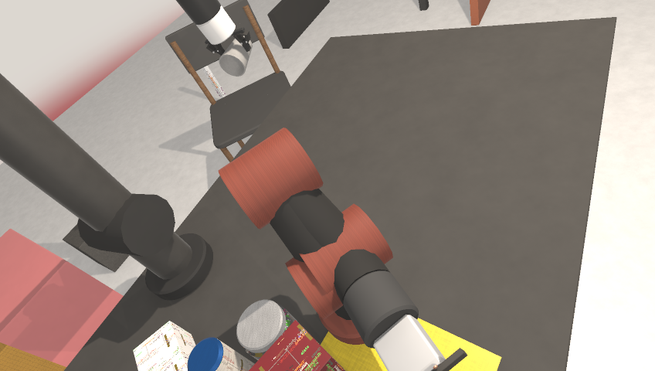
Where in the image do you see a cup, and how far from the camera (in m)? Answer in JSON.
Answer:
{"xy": [232, 62], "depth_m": 0.948}

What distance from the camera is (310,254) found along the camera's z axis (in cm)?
47.0

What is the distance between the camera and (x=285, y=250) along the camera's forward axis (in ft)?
2.41

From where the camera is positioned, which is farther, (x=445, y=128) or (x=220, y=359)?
(x=445, y=128)

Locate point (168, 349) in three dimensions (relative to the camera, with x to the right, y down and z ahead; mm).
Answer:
(-254, 263, 596)

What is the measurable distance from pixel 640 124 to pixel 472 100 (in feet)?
4.08

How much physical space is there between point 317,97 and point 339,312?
2.209ft

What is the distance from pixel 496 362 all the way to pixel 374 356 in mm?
164

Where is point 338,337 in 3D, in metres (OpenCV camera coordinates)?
(0.017, 0.226, 0.555)

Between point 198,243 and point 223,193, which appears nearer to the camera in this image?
point 198,243

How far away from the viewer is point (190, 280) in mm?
724

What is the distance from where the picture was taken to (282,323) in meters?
0.49

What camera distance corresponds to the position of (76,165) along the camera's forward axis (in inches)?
21.73

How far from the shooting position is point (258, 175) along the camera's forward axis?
0.44 meters

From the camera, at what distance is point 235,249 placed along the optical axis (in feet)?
2.56

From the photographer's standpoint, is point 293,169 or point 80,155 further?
point 80,155

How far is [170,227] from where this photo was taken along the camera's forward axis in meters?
0.69

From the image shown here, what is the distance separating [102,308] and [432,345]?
1.28 m
